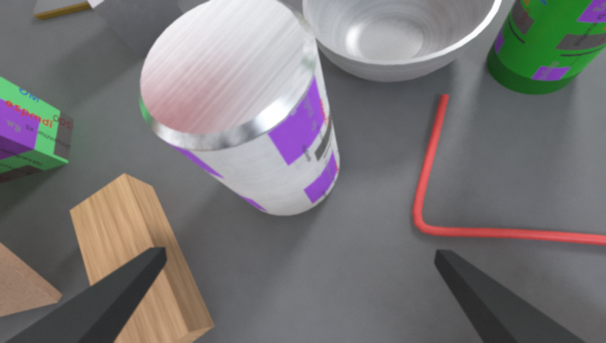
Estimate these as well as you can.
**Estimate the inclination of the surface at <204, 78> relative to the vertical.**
~90 degrees.

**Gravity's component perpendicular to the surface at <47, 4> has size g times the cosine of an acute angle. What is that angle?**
~0 degrees.

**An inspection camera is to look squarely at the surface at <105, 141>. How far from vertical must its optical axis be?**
~0 degrees.

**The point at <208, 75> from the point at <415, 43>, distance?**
~7.0in.

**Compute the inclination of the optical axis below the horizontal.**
~66 degrees.

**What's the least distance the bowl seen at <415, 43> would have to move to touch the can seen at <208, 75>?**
~1.2in.

